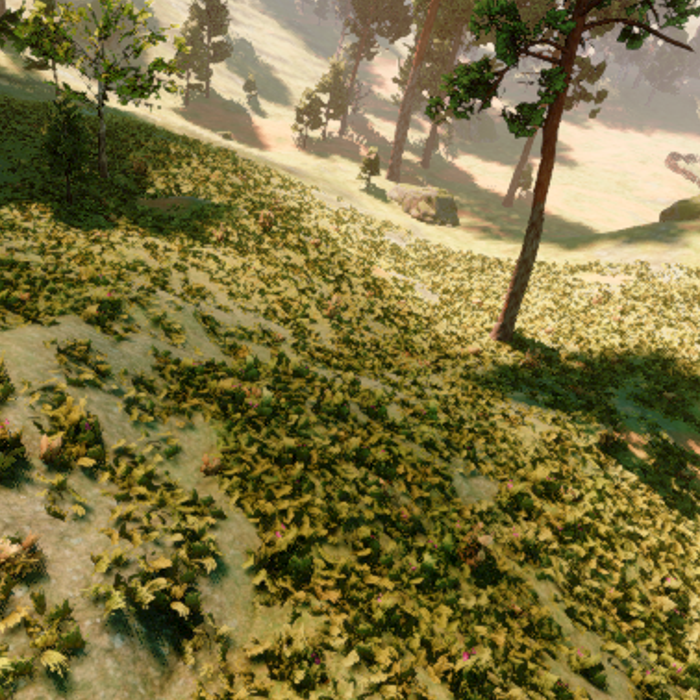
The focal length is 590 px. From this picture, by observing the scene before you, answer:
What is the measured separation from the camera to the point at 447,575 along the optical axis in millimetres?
9550

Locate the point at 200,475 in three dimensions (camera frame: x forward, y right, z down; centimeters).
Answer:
(909, -232, 189)

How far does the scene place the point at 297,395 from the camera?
12.4 metres

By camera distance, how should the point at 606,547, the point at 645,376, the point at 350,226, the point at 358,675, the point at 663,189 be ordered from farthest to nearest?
the point at 663,189, the point at 350,226, the point at 645,376, the point at 606,547, the point at 358,675

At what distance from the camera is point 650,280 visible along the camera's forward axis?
33.8 metres

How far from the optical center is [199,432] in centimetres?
1001

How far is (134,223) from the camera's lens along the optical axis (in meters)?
20.3

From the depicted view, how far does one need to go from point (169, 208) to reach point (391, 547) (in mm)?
17346

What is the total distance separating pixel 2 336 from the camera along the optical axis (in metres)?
9.28

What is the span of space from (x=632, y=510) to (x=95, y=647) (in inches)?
491

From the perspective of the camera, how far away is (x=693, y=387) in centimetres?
2145

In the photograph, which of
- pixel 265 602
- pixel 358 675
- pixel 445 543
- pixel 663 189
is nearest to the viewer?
pixel 358 675

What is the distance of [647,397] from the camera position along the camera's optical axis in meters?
20.6

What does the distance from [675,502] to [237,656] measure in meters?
12.6

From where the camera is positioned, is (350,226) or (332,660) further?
(350,226)

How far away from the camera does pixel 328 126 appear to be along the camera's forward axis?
7121 cm

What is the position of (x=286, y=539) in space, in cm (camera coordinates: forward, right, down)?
(814, -89, 253)

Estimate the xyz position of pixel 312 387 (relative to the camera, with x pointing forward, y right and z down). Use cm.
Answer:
(1292, -87, 79)

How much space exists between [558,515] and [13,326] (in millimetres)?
11137

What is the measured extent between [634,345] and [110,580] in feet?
73.8

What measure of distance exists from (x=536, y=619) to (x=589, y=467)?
6603mm

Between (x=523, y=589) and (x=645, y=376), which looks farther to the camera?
(x=645, y=376)

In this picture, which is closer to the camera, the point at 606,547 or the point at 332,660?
the point at 332,660
